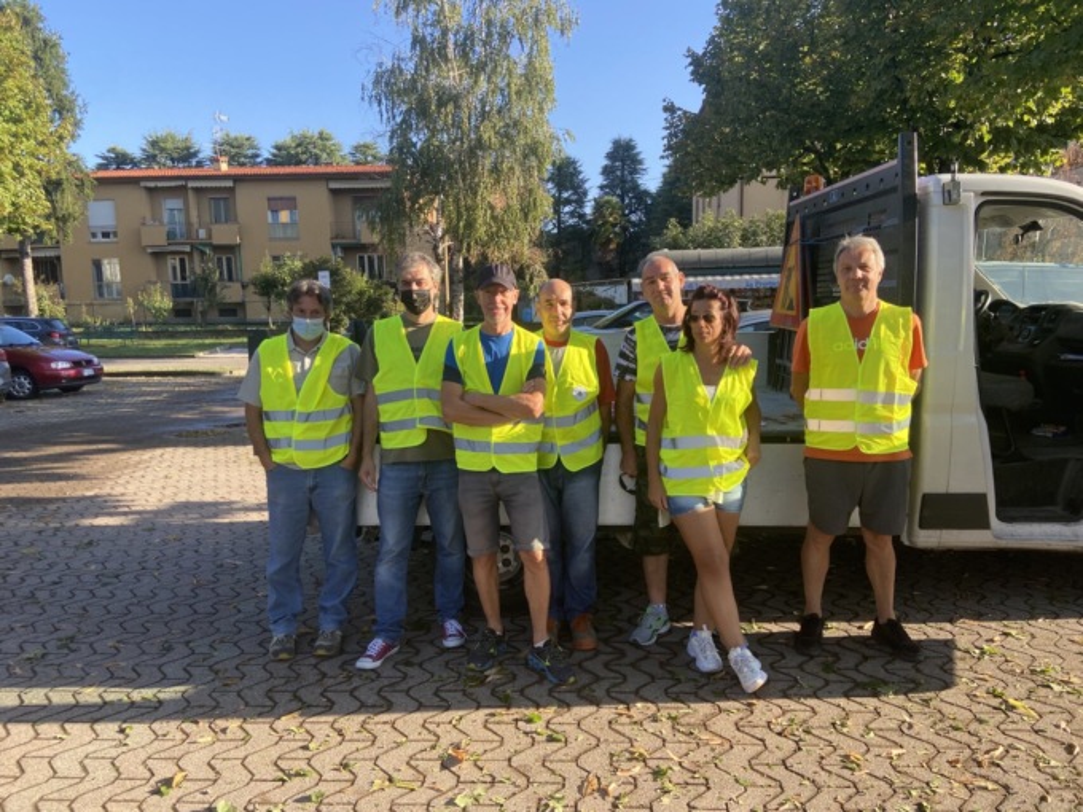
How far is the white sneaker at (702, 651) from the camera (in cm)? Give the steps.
Opposite edges: (694, 629), (711, 673)
Physical span across the view ≈ 21.1 cm
Span in the image = sqrt((711 - 694)^2 + (673 - 629)^2) = 47 px
Focal length ≈ 810 px
Distance from the camera = focal length * physical span / span in the image = 810 * 21.1 / 47 = 363.6 cm
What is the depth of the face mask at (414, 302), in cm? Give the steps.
Opposite edges: (400, 300), (432, 300)
Physical span across the view ≈ 13.4 cm
Span in the image = 432 - 400 = 32 px
Distance from the camera = focal length * physical span / span in the image = 810 * 13.4 / 32 = 339.2 cm
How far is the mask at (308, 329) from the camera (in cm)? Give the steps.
Opposite edges: (291, 328), (325, 328)
Physical span across the view ≈ 14.9 cm
Span in the image = 325 - 291 = 34 px
Distance from the camera = focal length * physical span / span in the image = 810 * 14.9 / 34 = 355.0 cm
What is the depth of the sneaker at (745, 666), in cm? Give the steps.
Opposite edges: (736, 647), (759, 689)
Physical span across the view ≈ 20.1 cm
Span in the image = sqrt((759 - 736)^2 + (689 - 647)^2) = 48 px
Distance from the camera = focal length * physical span / span in the image = 810 * 20.1 / 48 = 339.2 cm
